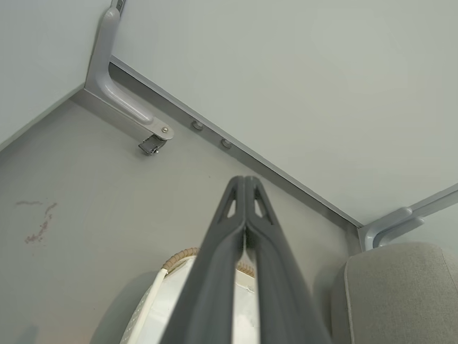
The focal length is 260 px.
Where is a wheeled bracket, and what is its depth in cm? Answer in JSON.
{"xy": [398, 222], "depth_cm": 83.6}
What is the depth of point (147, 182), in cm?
58.8
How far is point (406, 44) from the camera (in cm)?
50.2
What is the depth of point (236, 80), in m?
0.614
